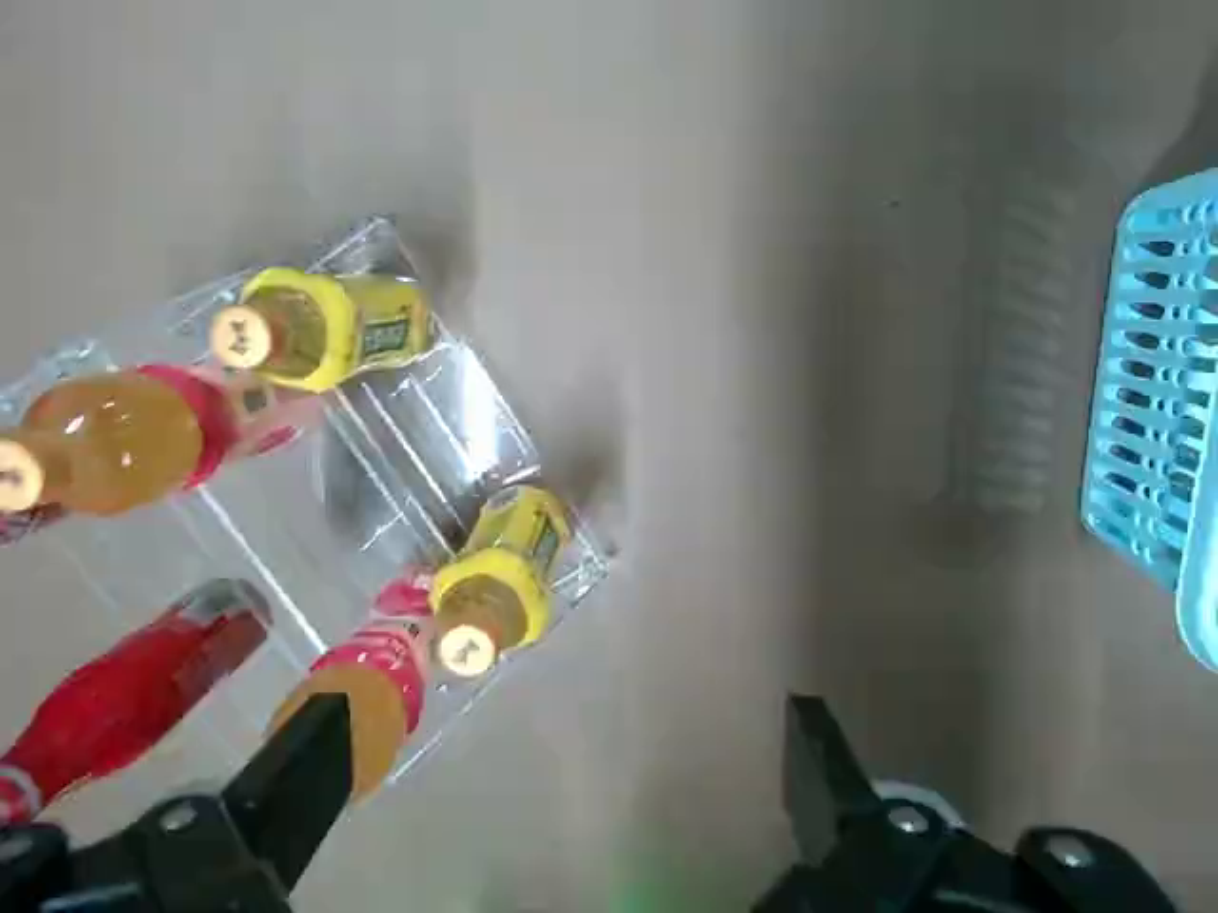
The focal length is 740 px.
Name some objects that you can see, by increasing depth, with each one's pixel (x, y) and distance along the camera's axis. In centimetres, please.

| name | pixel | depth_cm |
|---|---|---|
| orange bottle | [109, 444] | 31.4 |
| red bottle | [105, 714] | 33.1 |
| yellow bottle | [292, 328] | 36.1 |
| orange bottle | [381, 670] | 38.8 |
| yellow bottle | [491, 600] | 40.2 |
| blue plastic basket | [1150, 491] | 47.6 |
| clear plastic tray | [402, 463] | 58.0 |

